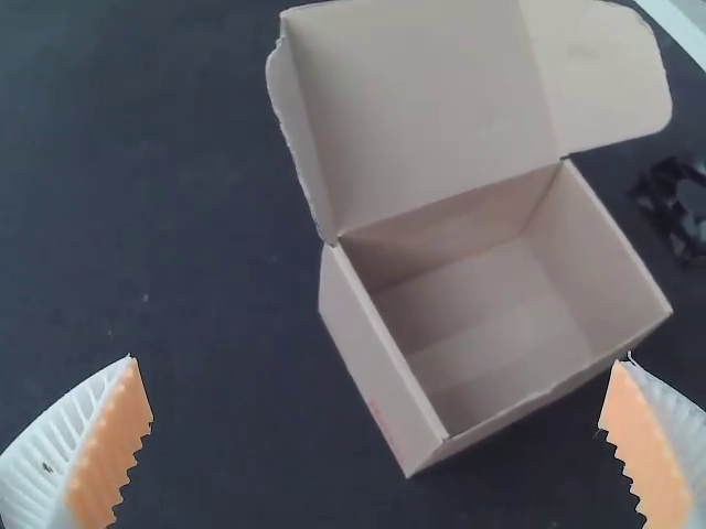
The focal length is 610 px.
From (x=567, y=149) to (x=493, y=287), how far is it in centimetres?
11.3

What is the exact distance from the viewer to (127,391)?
0.114 meters

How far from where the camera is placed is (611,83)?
1.136 ft

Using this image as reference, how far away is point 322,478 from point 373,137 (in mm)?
200

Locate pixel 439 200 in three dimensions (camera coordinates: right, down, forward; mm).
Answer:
(33, -43, 344)

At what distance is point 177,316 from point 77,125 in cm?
21.4

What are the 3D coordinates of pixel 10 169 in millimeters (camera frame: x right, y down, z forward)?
(-315, -90, 417)

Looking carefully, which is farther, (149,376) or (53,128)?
(53,128)

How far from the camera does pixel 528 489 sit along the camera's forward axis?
0.360m

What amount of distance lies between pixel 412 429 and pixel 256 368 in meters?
0.117

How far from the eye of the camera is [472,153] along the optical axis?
35.0 cm

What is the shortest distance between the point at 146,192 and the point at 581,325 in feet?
1.106

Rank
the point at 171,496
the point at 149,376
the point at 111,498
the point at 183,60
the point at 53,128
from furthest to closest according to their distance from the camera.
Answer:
the point at 183,60 → the point at 53,128 → the point at 149,376 → the point at 171,496 → the point at 111,498

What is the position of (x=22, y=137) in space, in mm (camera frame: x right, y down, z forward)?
(-317, -122, 435)

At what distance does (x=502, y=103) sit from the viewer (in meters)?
0.354

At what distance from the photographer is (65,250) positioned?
390mm

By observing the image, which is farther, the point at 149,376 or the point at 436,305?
the point at 436,305

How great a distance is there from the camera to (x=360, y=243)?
0.338m

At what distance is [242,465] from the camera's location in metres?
0.341

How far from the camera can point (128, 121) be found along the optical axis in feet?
1.504

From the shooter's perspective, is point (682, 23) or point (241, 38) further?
point (682, 23)

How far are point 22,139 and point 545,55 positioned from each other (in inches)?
16.90

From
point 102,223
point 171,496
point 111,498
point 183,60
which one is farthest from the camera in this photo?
point 183,60
